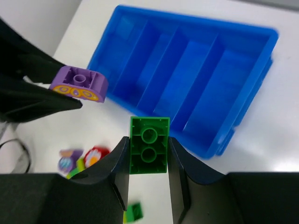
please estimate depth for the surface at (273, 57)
~0.307 meters

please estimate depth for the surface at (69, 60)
~0.638 meters

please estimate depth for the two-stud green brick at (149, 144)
~0.150 meters

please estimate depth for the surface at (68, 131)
~0.562 meters

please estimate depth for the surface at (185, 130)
~0.358 meters

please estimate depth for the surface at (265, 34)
~0.244 meters

